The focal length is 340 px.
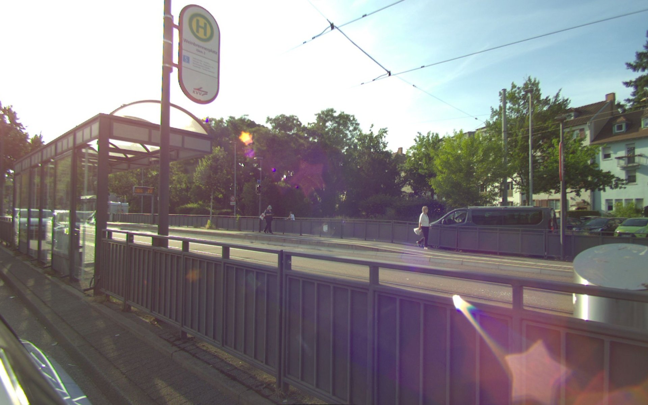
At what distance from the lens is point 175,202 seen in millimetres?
53631

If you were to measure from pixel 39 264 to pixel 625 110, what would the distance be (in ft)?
219

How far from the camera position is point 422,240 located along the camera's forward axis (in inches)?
527

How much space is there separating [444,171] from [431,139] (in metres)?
9.17

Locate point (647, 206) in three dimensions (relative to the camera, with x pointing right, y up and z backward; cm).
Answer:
(3525, -49, -3618)

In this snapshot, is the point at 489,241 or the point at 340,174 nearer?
the point at 489,241

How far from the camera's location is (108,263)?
25.3ft

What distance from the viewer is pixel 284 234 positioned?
19.6m

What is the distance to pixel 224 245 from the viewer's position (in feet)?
51.8

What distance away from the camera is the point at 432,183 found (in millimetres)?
26313

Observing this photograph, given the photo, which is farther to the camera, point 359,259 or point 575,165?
point 575,165

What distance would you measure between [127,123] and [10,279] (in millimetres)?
4141

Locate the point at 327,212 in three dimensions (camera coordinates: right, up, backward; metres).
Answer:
(0.86, -1.10, -35.48)

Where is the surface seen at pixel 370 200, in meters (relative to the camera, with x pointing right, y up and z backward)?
(4.44, 0.04, -29.05)

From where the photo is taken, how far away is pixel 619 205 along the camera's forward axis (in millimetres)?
36046

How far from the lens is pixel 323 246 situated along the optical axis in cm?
1385

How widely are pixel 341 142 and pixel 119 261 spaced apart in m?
23.5

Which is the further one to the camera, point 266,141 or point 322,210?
point 322,210

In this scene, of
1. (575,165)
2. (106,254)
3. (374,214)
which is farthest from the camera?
(374,214)

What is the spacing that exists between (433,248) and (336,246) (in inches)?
155

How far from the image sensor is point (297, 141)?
31.0m

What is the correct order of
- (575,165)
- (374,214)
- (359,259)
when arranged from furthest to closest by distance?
1. (374,214)
2. (575,165)
3. (359,259)

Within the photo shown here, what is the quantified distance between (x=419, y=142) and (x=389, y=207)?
8765 millimetres
